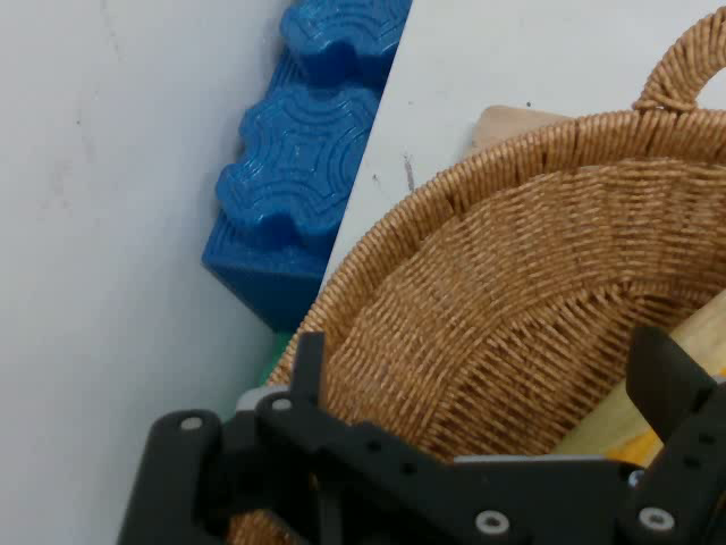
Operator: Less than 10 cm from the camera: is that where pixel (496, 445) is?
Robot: no
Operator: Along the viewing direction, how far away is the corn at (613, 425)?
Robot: about 23.9 cm
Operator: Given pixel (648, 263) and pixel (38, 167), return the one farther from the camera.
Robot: pixel (38, 167)
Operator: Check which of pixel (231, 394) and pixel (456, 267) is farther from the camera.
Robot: pixel (231, 394)
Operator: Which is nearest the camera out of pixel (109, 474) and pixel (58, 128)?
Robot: pixel (58, 128)
